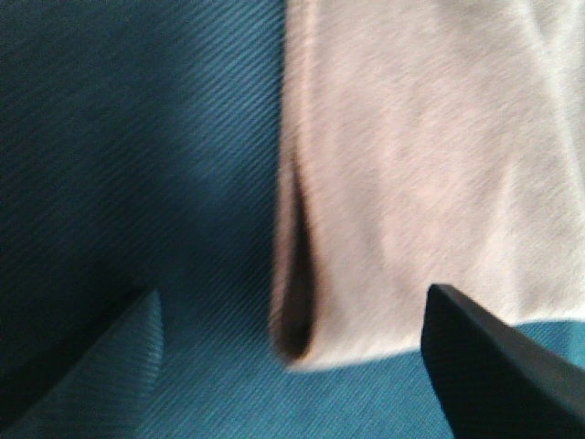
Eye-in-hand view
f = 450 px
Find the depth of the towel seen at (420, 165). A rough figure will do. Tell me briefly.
0.16 m, roughly.

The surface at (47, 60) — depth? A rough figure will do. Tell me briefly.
Looks like 0.10 m.

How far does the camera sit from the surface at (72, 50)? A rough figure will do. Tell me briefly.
The camera is 0.10 m from the surface at (72, 50).

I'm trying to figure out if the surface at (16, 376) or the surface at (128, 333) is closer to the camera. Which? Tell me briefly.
I'd say the surface at (16, 376).

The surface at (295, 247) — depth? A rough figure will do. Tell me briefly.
The camera is 0.13 m from the surface at (295, 247).

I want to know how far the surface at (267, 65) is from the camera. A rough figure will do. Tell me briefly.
It's about 0.12 m away.

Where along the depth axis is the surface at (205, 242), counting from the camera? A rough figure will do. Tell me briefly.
Roughly 0.12 m from the viewpoint.

